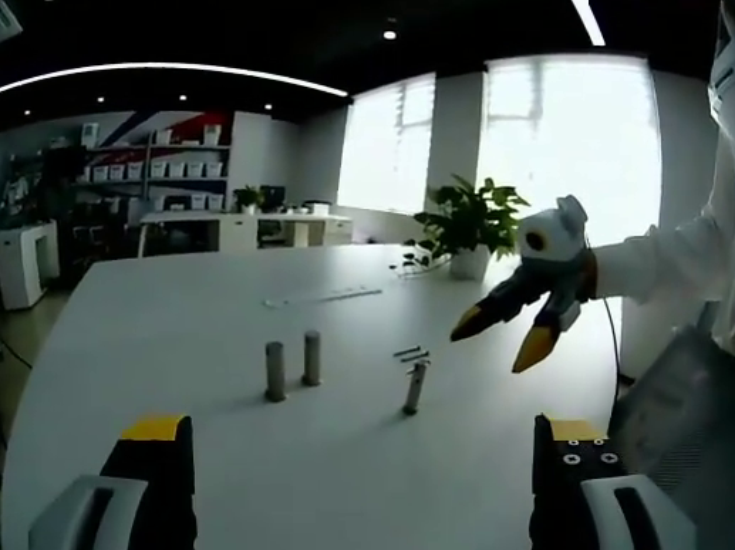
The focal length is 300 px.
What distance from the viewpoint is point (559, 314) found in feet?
0.752

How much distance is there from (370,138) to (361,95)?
2.737 feet

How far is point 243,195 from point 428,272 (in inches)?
116.16

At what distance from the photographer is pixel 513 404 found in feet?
1.065

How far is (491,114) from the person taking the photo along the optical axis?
2486 millimetres

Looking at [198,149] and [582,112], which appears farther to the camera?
[198,149]

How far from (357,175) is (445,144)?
1.697 metres

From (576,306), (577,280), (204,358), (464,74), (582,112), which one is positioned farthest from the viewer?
(464,74)

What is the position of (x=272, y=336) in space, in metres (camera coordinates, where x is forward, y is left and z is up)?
(0.444, 0.149, -0.095)

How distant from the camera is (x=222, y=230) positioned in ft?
9.056

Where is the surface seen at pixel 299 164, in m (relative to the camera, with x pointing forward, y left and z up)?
(5.632, 1.357, 2.247)

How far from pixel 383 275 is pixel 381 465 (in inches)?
28.45

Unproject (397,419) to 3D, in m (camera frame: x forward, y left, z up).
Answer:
(0.291, -0.033, -0.154)

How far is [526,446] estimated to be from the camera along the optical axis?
0.246 meters

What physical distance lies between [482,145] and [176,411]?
10.039 feet

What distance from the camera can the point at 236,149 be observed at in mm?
4984

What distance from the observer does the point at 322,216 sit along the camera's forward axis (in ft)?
11.865

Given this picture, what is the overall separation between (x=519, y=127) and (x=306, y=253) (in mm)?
2394

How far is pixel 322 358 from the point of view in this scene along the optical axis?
1.317 ft

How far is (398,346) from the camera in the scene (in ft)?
1.525

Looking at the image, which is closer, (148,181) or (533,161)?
(533,161)

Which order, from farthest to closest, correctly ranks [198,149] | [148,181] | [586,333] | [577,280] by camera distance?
[198,149]
[148,181]
[586,333]
[577,280]
